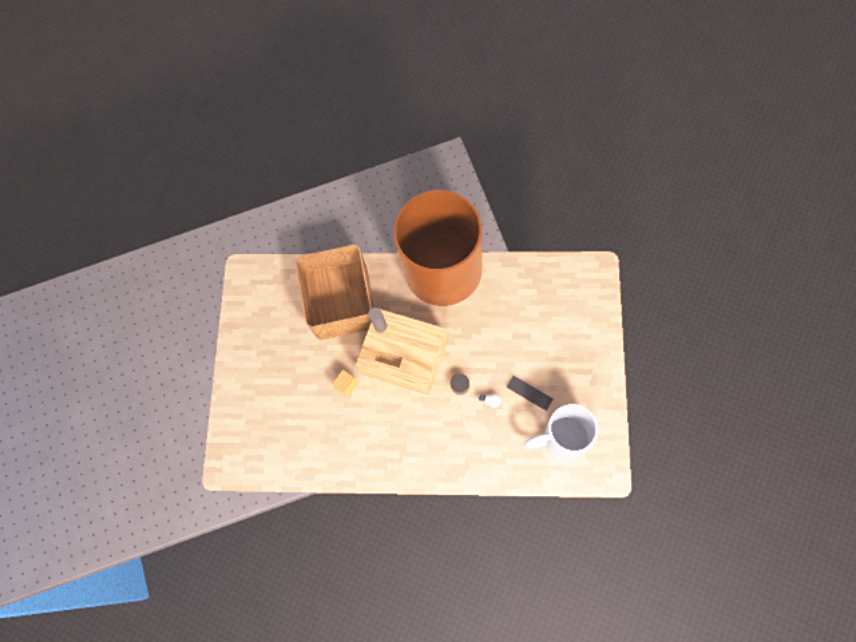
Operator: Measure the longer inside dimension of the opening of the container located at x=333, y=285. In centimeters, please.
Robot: 12.1
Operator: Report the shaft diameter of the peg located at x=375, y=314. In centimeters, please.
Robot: 2.1
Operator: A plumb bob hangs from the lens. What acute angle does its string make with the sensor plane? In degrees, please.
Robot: 72
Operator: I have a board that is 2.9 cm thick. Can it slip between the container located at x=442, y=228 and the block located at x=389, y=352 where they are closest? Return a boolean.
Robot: True
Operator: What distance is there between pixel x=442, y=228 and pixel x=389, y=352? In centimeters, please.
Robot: 24.2
